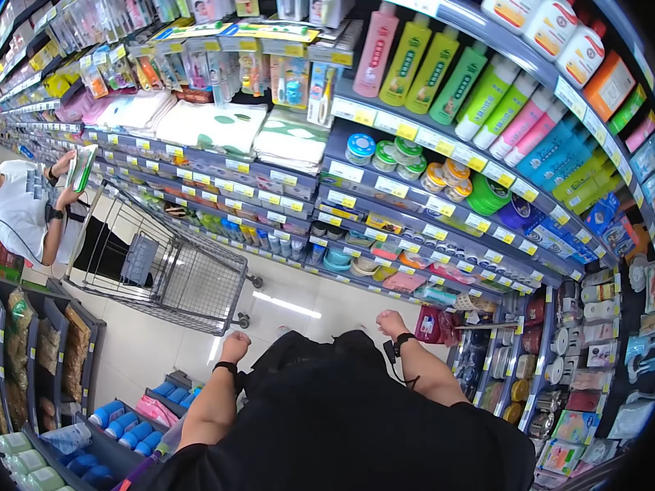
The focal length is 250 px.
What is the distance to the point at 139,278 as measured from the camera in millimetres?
909

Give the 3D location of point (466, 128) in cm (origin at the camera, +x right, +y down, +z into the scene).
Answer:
(27.3, -22.1, 39.4)

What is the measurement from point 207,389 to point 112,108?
1112mm

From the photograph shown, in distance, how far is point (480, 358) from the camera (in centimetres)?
133.4

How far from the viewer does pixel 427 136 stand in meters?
0.425

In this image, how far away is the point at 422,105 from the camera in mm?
397

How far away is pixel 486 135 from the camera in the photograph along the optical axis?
38.7cm

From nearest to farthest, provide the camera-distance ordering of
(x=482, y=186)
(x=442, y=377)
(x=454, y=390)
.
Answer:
(x=454, y=390) < (x=442, y=377) < (x=482, y=186)

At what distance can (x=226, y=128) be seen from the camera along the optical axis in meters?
0.651

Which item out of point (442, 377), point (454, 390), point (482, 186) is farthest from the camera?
point (482, 186)

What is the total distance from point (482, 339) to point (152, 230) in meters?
2.163

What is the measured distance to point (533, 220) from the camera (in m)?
0.594

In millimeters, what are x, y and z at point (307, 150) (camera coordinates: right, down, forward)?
(-52, -265, 663)

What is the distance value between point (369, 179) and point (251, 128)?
1.219 feet

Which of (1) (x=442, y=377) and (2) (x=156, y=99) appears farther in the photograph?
(2) (x=156, y=99)

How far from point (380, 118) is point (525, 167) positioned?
34.5cm

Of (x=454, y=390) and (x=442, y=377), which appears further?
(x=442, y=377)

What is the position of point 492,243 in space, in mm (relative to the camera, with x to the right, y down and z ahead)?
(597, -2, 763)

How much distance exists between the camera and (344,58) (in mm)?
375

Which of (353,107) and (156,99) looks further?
(156,99)

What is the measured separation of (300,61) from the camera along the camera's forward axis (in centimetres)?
44.8

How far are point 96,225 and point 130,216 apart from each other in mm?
206

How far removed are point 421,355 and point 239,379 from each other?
19.26 inches
